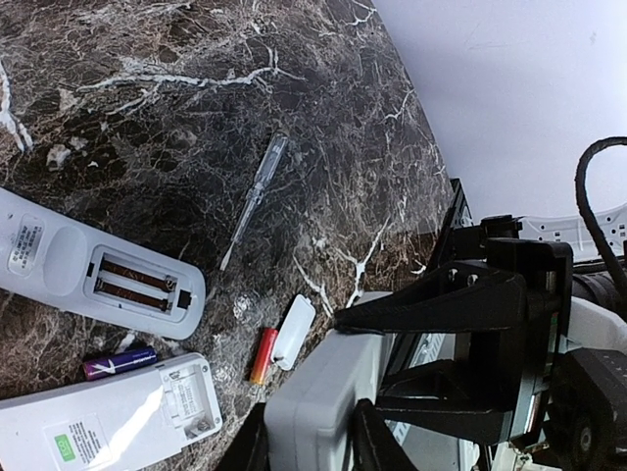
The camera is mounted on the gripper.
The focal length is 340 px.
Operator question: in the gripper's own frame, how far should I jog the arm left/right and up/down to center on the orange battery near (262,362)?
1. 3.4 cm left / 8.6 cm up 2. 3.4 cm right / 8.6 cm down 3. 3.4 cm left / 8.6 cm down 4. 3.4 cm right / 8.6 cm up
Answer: 3.
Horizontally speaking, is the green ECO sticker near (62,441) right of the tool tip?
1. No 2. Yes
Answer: 1.
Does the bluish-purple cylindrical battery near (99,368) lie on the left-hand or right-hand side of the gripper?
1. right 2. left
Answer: 2.
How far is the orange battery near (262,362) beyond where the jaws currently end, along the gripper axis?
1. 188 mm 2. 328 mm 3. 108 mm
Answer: 3.
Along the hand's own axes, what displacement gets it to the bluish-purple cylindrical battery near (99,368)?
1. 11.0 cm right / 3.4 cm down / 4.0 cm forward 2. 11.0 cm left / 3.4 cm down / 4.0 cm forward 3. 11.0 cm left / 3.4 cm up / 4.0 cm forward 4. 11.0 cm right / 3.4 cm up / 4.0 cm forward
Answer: 2.
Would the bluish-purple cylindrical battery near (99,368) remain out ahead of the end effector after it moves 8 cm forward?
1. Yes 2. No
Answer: 2.
